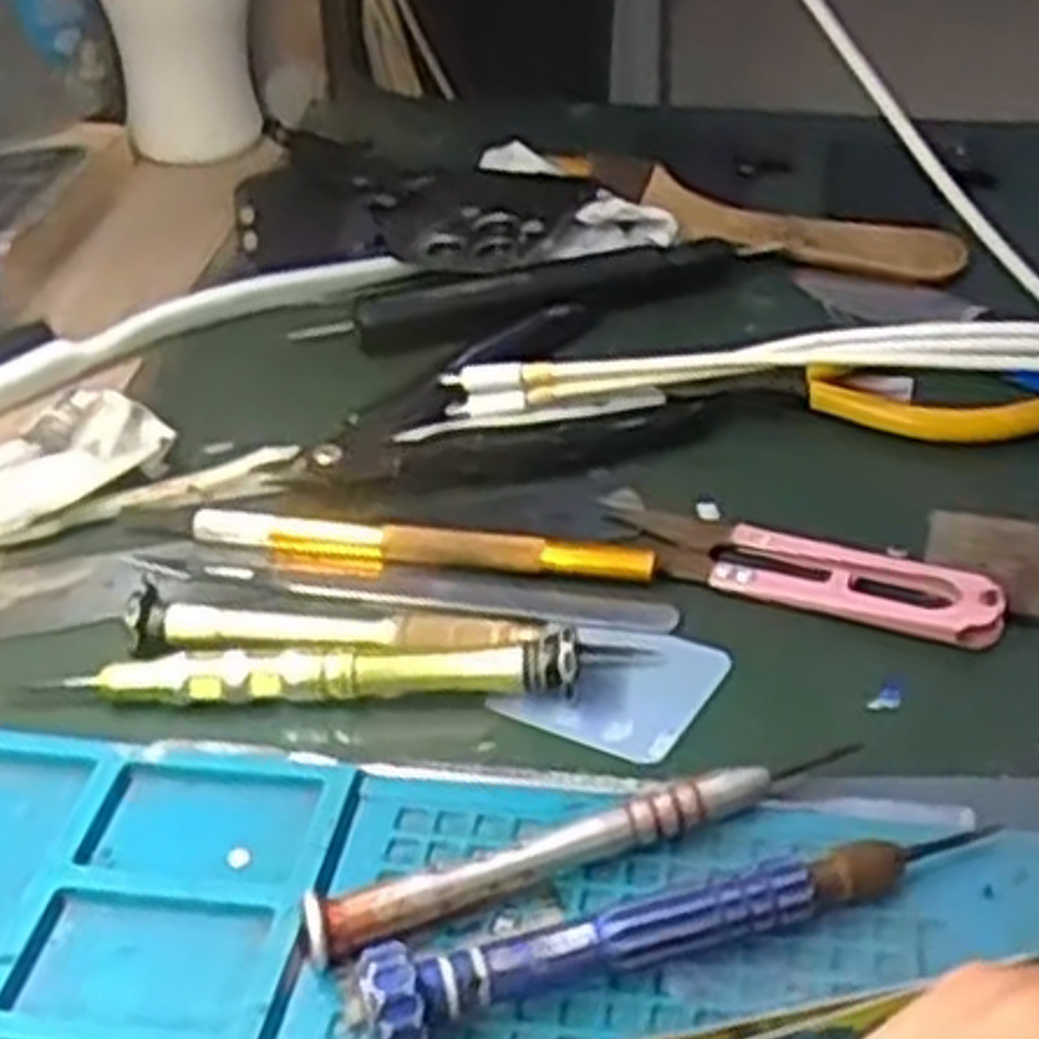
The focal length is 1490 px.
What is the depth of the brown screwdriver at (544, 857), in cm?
28.6
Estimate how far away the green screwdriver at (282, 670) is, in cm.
32.4
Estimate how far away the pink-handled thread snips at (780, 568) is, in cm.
36.1
